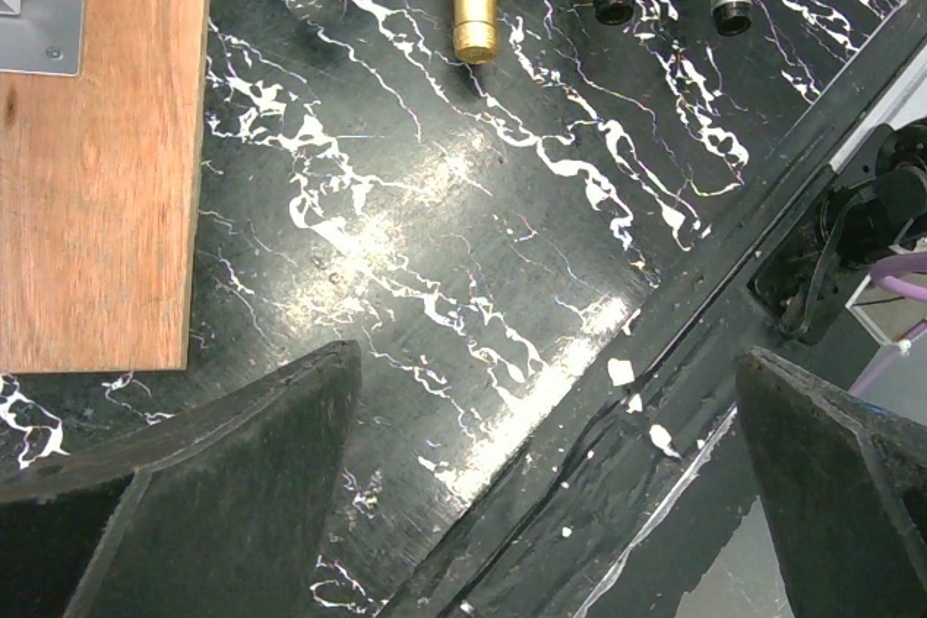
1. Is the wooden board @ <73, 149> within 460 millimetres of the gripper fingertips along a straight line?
Yes.
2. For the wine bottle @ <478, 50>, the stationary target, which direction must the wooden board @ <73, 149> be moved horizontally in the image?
Right.
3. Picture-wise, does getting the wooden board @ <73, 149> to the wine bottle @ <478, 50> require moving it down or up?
Up.
